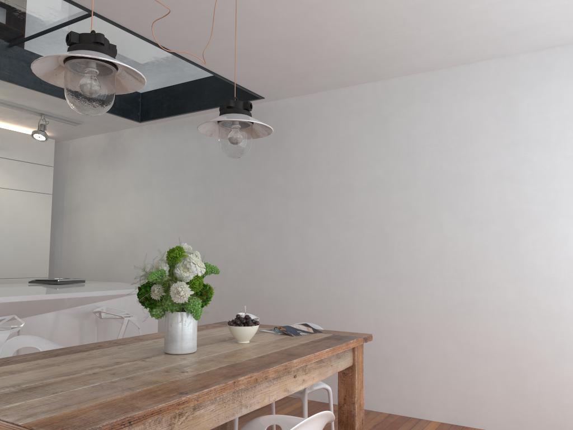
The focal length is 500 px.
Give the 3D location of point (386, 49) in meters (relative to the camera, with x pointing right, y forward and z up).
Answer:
(0.66, 3.30, 1.10)

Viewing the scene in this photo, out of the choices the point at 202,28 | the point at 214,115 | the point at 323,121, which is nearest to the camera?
the point at 202,28

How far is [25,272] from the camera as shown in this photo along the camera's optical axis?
5.21 m

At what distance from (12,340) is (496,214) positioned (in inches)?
118

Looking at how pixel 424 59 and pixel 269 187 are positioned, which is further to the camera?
pixel 269 187

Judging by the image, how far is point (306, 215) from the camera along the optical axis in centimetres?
411

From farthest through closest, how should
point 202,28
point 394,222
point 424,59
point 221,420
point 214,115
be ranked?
point 214,115 → point 394,222 → point 424,59 → point 202,28 → point 221,420

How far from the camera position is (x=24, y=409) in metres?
1.25

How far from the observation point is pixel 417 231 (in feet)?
11.9

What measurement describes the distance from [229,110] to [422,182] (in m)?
1.80

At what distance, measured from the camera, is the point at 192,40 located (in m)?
3.17

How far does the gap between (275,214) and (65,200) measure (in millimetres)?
2926

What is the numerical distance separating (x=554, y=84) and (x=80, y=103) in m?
2.93

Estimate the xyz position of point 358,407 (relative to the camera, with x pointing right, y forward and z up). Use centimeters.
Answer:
(36, 246, -95)

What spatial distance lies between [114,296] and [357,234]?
194cm

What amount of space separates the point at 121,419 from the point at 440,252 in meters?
2.78

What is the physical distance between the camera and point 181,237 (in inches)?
189

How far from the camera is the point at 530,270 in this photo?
10.5 feet

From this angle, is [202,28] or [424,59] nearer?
[202,28]

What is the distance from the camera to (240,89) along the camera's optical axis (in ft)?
14.4

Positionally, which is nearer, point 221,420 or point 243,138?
point 221,420

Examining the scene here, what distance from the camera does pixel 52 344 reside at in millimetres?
2703

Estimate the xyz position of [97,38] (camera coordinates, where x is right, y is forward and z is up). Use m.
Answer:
(-0.64, 1.68, 0.60)
